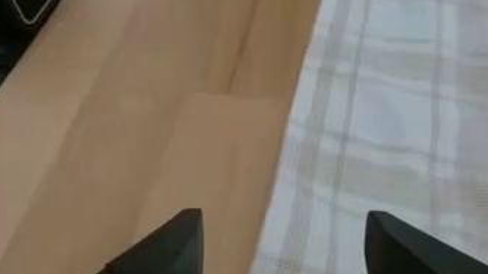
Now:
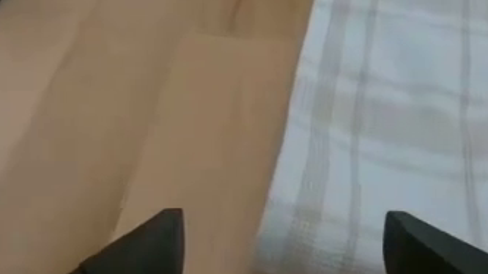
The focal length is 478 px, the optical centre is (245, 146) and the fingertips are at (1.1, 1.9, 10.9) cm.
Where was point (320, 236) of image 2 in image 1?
out of view
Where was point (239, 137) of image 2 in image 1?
[233, 190]
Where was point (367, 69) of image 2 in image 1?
[348, 130]
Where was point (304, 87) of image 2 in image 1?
[291, 145]
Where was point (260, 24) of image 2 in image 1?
[255, 85]
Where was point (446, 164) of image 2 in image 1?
[414, 218]
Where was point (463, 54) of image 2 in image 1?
[433, 118]
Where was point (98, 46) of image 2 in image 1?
[110, 102]
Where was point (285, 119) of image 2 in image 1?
[274, 174]
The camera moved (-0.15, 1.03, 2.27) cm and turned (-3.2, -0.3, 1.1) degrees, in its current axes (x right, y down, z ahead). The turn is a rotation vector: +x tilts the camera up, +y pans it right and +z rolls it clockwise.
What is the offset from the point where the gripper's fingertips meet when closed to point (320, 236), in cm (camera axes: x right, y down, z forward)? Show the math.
Same point in image 1: out of view, so can't triangulate
Estimated depth ≈ 14.5 cm
Right of the camera = (x - centre x) · depth / focal length = (320 - 245) · 14.5 / 478 = 2.3 cm
Down from the camera = (y - centre y) · depth / focal length = (236 - 146) · 14.5 / 478 = 2.7 cm
From the fingertips = (right, down, depth) - fingertips = (2.3, 2.7, 14.5) - (1.1, 1.9, 10.9) = (1.2, 0.8, 3.6) cm
Would the fingertips close on that exact spot? no
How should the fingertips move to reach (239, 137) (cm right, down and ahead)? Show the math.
Same point in image 1: (233, 190)
Lens distortion: small
Without the rotation = (233, 190) rotated by (3.2, 0.3, -1.1) degrees = (236, 163)
Shift in y = 163 - 137 = 26 px
Pixels from centre = 163 - 146 = 17 px
Depth = (focal length · move down - pixels from centre · move ahead) / shift = (478 · 1.03 - 17 · 2.27) / 26 = (492.34 - 38.59) / 26 = 453.75 / 26 = 17.5 cm
Right of the camera = (x - centre x) · depth / focal length = (239 - 245) · 17.5 / 478 = -0.2 cm
Down from the camera = (y - centre y) · depth / focal length = (137 - 146) · 17.5 / 478 = -0.3 cm
From the fingertips = (right, down, depth) - fingertips = (-0.2, -0.3, 17.5) - (1.1, 1.9, 10.9) = (-1.3, -2.2, 6.6) cm
Would the fingertips close on that exact spot? no
